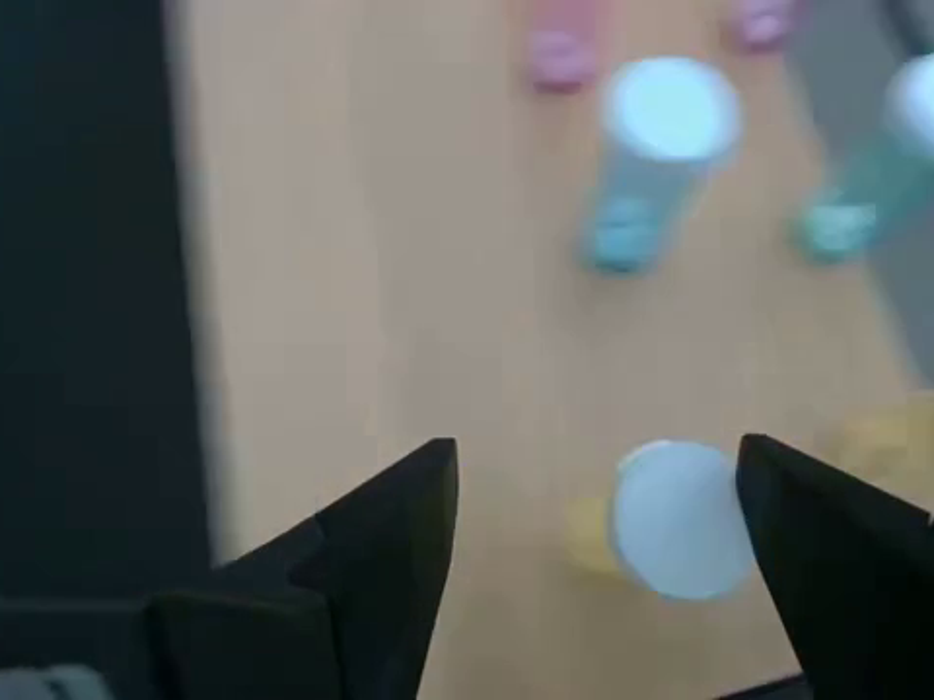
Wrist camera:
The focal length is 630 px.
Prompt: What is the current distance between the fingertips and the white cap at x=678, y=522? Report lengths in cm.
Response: 2

